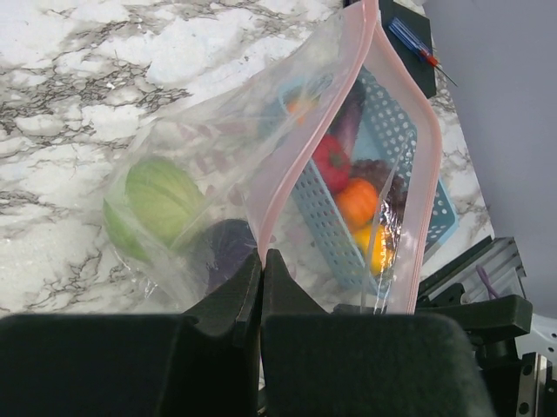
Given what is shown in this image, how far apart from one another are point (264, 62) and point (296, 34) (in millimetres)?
86

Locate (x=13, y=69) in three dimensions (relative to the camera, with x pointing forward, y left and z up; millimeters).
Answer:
(336, 267, 142)

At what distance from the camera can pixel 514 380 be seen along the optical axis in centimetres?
19.3

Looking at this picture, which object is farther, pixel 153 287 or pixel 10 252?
pixel 153 287

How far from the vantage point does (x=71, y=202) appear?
13.64 inches

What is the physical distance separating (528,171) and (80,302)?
0.79 m

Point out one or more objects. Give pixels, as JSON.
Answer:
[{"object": "zipper", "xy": [300, 161]}, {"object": "zip-top bag", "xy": [226, 130]}]

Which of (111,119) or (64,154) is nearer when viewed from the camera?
(64,154)

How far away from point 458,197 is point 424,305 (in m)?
0.24

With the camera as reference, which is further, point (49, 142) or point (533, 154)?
point (533, 154)

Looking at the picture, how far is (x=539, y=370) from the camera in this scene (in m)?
0.18

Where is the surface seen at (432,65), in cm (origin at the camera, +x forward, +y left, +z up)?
(63.3, -28.4, 27.6)

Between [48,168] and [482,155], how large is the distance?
77.7 centimetres

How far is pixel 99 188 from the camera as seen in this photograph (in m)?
0.36

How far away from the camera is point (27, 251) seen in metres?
0.32

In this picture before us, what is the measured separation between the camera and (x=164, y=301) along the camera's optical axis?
37.8 centimetres

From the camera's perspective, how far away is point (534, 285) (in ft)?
2.41

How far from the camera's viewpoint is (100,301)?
0.35 m
